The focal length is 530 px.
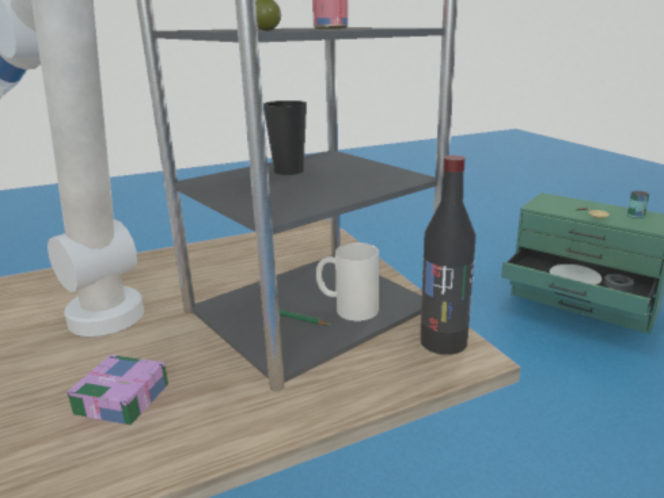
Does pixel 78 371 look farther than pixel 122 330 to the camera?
No

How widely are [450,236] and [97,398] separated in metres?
0.511

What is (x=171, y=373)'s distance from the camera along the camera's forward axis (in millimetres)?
799

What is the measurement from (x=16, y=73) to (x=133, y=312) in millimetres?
464

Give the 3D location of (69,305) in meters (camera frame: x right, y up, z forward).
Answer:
(-0.442, -0.096, 0.927)

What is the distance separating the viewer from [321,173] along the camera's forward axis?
90.1 cm

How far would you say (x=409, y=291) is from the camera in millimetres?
985

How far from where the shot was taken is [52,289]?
106.2cm

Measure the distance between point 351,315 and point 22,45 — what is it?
26.44 inches

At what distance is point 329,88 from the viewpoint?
1.002 metres

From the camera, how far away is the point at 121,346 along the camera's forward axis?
870 mm

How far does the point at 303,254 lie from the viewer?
117.9 cm

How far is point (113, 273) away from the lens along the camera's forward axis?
898mm

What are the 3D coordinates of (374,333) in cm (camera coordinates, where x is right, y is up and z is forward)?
(6.9, -13.6, 86.1)

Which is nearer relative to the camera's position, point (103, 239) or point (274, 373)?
point (274, 373)

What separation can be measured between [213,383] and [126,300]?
26.7cm

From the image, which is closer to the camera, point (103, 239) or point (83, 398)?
point (83, 398)

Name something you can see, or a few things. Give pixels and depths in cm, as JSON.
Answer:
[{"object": "mug", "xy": [355, 280], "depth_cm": 86.5}, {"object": "bottle", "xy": [448, 266], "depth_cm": 75.4}, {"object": "cup", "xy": [287, 135], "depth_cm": 86.0}, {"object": "box", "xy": [118, 390], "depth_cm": 70.9}]
